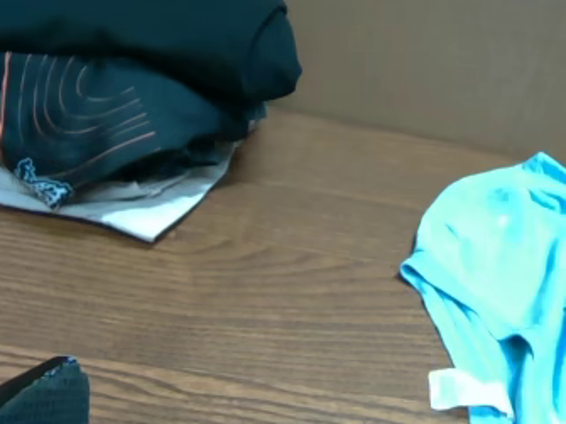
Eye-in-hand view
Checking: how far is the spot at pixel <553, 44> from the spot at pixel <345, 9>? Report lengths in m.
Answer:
Approximately 0.221 metres
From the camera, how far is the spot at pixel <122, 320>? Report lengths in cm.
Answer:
Approximately 32.8 centimetres
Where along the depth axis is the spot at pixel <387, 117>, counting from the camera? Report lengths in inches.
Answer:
Approximately 24.1 inches
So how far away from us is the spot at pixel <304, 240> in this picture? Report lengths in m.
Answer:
Approximately 0.417 metres
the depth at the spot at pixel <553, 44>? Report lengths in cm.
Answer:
Approximately 54.0 centimetres
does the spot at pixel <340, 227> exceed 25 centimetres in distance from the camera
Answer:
Yes
